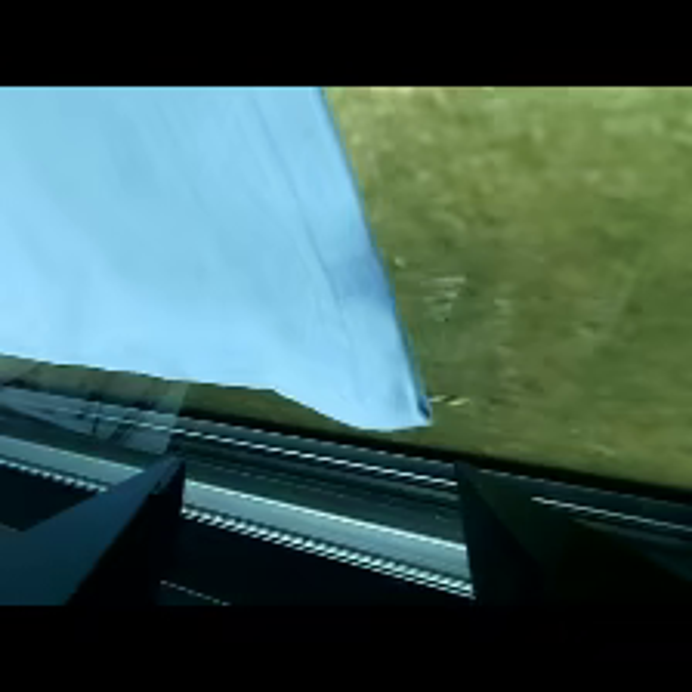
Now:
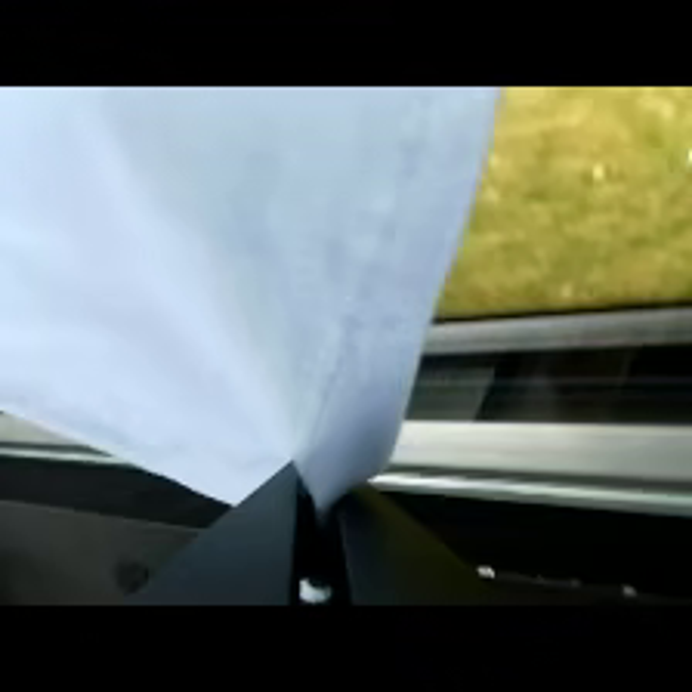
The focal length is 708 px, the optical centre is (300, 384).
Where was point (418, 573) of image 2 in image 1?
on the gripper
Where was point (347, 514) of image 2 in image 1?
on the gripper
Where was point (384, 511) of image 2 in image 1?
on the gripper
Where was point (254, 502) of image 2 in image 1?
on the gripper
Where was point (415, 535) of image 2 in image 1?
on the gripper
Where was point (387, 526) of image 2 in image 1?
on the gripper
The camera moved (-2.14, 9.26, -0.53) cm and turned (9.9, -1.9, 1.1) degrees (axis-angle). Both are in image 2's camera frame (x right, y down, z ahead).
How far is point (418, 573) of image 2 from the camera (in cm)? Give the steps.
Match in image 1: it moves with the camera, so can't triangulate
Depth ~ 10.7 cm
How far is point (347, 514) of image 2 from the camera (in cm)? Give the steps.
Match in image 1: it moves with the camera, so can't triangulate
Depth ~ 13.5 cm
